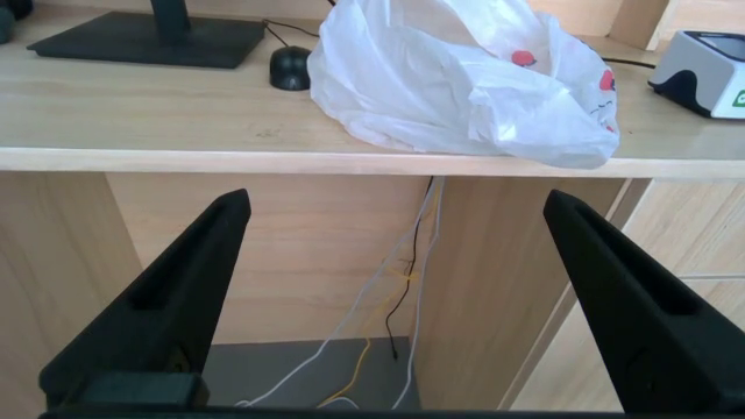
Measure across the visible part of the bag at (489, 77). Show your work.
Real span ≈ 28.2 cm
Edges: (310, 58), (615, 91)
Span in pixels = √((615 - 310)² + (91 - 58)²) = 307 px
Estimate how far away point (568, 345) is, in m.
0.473
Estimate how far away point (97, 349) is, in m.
0.068
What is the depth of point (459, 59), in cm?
21.8
